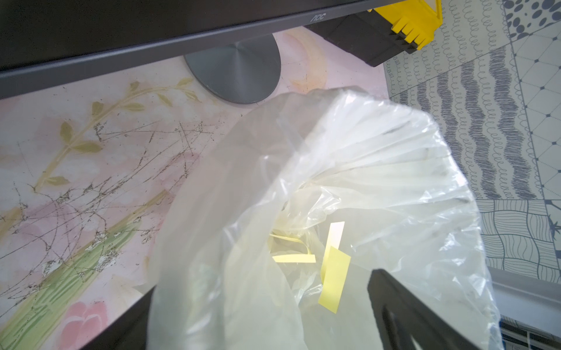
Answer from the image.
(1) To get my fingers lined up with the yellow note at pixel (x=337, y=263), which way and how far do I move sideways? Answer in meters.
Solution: right by 0.067 m
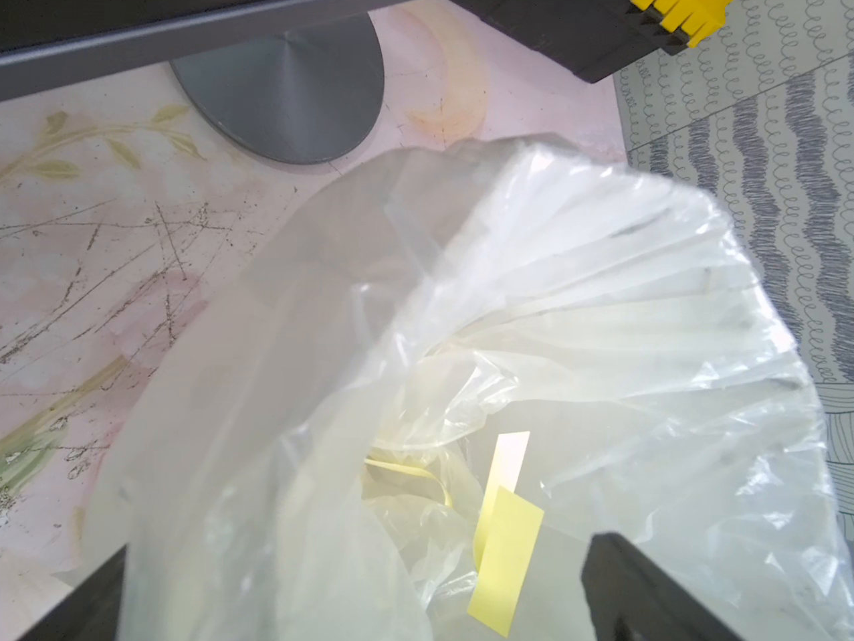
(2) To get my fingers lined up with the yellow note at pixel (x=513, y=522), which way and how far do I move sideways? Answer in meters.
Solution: right by 0.066 m
